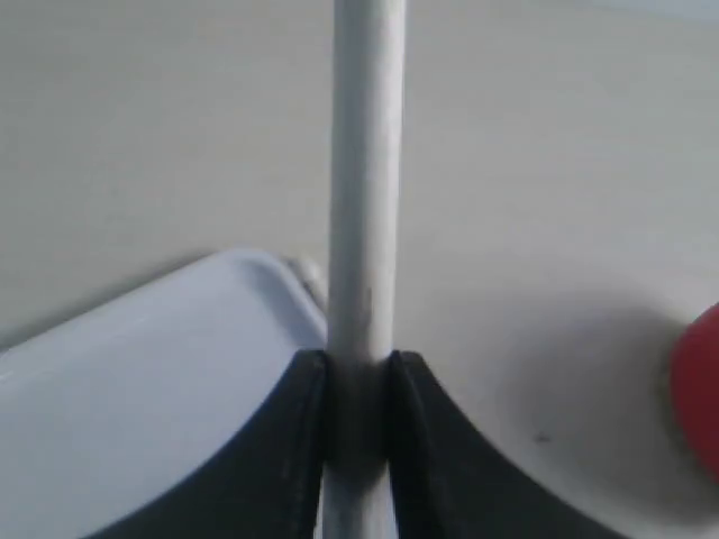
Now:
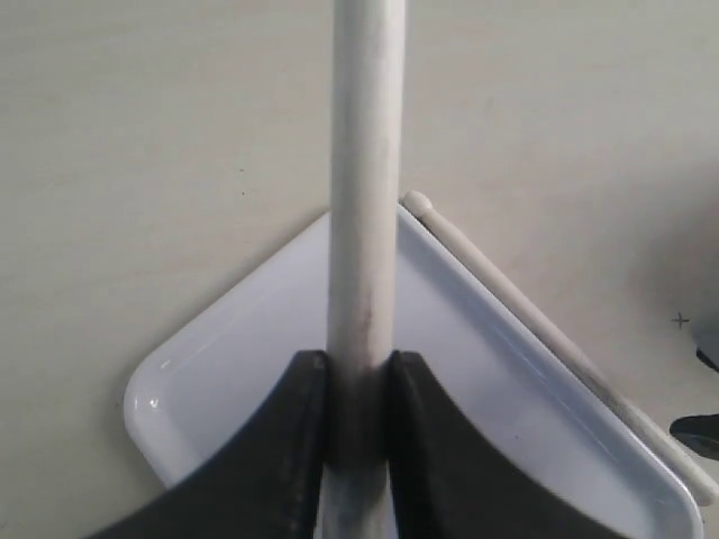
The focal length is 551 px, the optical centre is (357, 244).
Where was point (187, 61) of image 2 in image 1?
[90, 50]
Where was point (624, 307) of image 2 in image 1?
[489, 414]
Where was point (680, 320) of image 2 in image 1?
[540, 438]
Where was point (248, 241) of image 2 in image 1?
[106, 264]
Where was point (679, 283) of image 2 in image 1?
[543, 400]
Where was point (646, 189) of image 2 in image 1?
[530, 299]
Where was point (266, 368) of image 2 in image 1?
[86, 418]
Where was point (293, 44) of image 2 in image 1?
[216, 66]
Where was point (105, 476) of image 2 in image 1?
out of view
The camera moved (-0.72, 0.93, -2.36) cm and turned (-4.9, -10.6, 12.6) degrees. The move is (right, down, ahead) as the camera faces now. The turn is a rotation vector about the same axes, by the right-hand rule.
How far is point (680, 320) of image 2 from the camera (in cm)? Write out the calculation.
In image 1: (540, 438)
Lens distortion: small
With the camera's turn undone = (540, 438) rotated by (4.9, 10.6, -12.6) degrees = (692, 343)
Shift in y = 343 − 320 = 23 px
Pixels from centre = 343 − 244 = 99 px
Depth = (focal length × move down − pixels from centre × move ahead) ÷ shift = (551 × 0.93 − 99 × (-2.36)) ÷ 23 = (512.43 − (-233.64)) ÷ 23 = 746.07 ÷ 23 = 32.4 cm
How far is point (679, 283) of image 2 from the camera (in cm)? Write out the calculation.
In image 1: (543, 400)
Lens distortion: small
With the camera's turn undone = (543, 400) rotated by (4.9, 10.6, -12.6) degrees = (688, 303)
Shift in y = 303 − 283 = 20 px
Pixels from centre = 303 − 244 = 59 px
Depth = (focal length × move down − pixels from centre × move ahead) ÷ shift = (551 × 0.93 − 59 × (-2.36)) ÷ 20 = (512.43 − (-139.24)) ÷ 20 = 651.67 ÷ 20 = 32.6 cm
